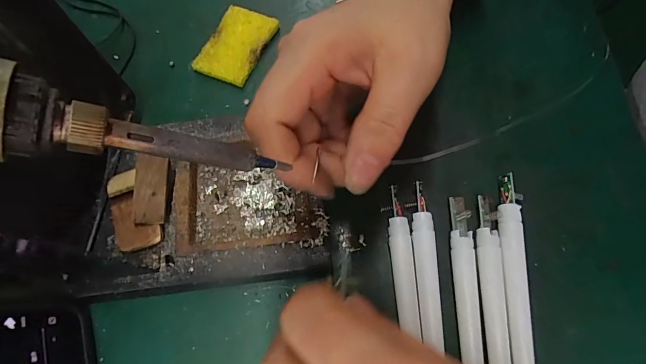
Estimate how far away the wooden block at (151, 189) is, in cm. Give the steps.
Edge pixels: (153, 156), (149, 225)
Real size ≈ 3.8 cm
Size in the image = √((153 - 149)² + (225 - 156)²) = 69 px
Focal length ≈ 370 px
Distance from the camera = focal length × real size / size in the image = 370 × 3.8 / 69 = 20.4 cm
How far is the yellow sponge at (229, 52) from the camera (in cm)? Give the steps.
Edge pixels: (256, 12), (215, 79)
Real size ≈ 5.4 cm
Size in the image = √((256 - 215)² + (79 - 12)²) = 79 px
Distance from the camera = focal length × real size / size in the image = 370 × 5.4 / 79 = 25.3 cm
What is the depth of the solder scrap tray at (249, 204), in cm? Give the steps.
Edge pixels: (173, 220), (323, 212)
Real size ≈ 8.7 cm
Size in the image = √((323 - 173)² + (220 - 212)²) = 150 px
Distance from the camera = focal length × real size / size in the image = 370 × 8.7 / 150 = 21.5 cm
